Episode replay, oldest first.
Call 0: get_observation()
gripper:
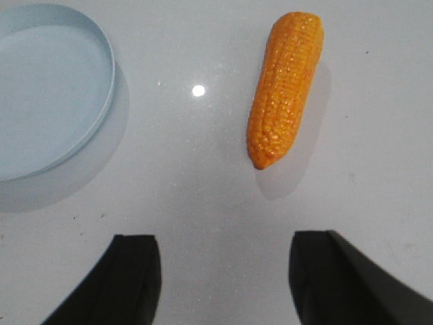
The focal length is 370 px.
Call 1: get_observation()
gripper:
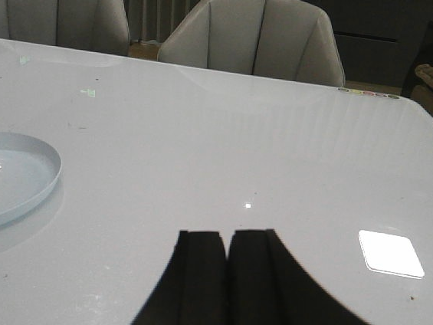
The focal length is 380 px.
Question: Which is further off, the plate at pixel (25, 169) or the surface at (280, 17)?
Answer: the surface at (280, 17)

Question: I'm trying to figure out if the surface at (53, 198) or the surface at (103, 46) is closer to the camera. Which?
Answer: the surface at (53, 198)

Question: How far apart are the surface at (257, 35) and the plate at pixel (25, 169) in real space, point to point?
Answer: 751 millimetres

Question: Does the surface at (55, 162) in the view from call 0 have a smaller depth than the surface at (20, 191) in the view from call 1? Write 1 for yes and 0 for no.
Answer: 1

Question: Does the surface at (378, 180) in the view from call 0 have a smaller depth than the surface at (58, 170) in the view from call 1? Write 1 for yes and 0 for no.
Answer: 1

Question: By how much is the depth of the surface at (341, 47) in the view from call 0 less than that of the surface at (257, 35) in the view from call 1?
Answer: 688 millimetres

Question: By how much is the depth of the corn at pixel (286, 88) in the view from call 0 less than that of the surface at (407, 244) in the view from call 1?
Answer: 126 millimetres

